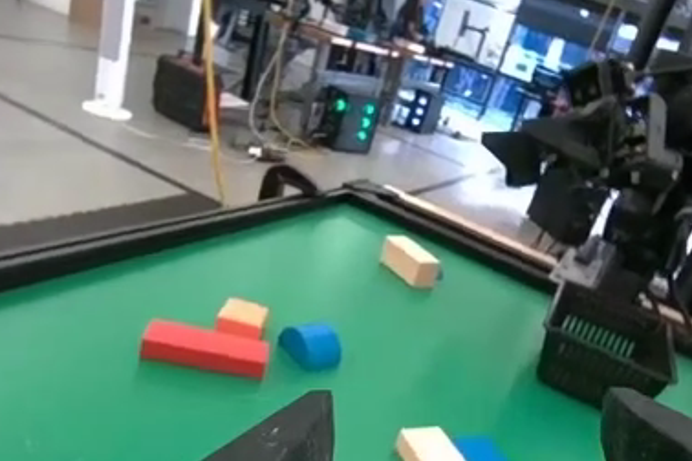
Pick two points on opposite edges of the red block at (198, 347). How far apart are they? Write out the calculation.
True span ≈ 7.5 cm
Endpoints: (144, 338), (268, 360)
Span in pixels = √((268 − 144)² + (360 − 338)²) = 126 px
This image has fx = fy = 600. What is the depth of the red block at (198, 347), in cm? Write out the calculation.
Depth = focal length × true span / span in pixels = 600 × 7.5 / 126 = 35.7 cm
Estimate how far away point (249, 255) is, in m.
0.544
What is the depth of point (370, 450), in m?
0.353
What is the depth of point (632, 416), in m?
0.093
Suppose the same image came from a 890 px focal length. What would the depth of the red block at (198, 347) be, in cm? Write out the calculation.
Depth = focal length × true span / span in pixels = 890 × 7.5 / 126 = 53.0 cm
